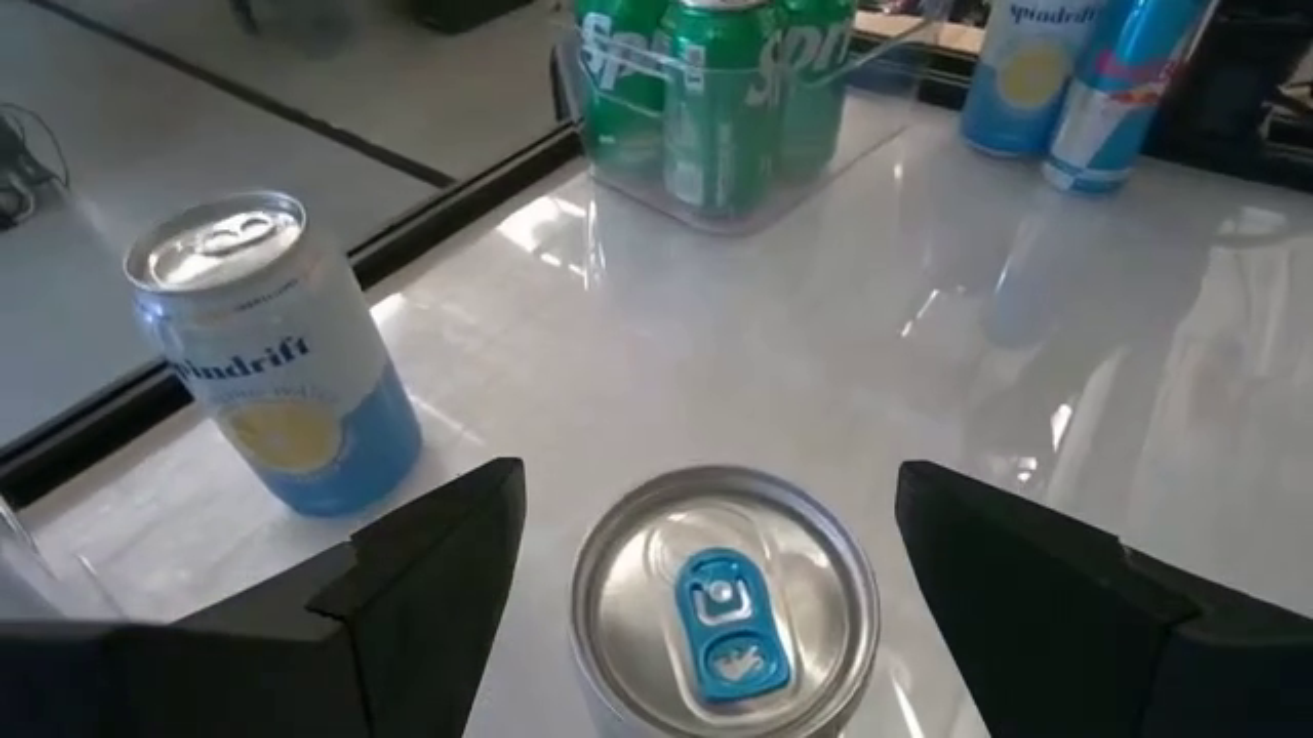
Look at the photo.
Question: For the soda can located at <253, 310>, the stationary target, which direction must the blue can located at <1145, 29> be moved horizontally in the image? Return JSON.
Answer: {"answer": "left"}

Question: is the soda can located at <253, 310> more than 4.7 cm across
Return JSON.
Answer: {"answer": true}

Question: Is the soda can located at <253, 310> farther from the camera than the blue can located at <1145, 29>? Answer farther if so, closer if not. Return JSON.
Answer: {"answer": "closer"}

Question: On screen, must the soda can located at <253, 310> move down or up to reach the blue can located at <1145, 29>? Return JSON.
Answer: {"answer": "up"}

